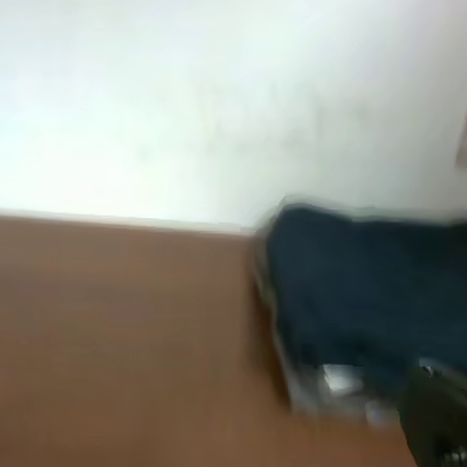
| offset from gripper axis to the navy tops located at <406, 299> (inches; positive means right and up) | [7.6, -6.7] |
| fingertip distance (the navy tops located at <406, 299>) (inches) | 14.7 |
